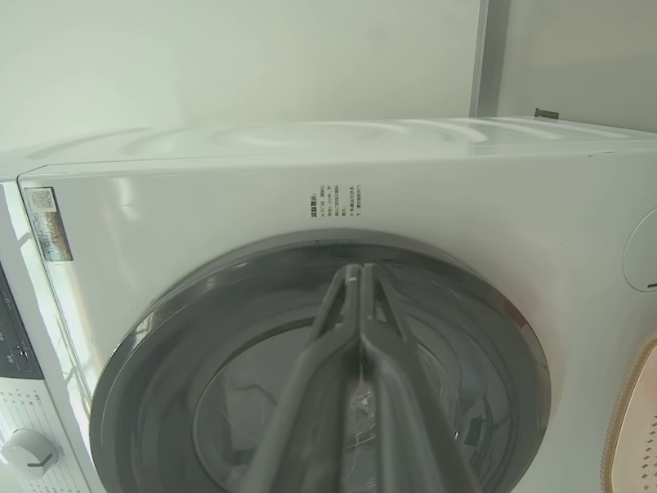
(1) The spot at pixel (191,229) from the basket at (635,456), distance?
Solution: 55.0 centimeters
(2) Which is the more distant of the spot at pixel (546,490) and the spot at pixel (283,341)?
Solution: The spot at pixel (546,490)
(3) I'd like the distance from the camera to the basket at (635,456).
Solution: 41.6 centimeters
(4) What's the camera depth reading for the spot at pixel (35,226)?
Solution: 38.0 centimeters
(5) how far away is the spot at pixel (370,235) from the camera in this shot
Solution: 37.0 centimeters
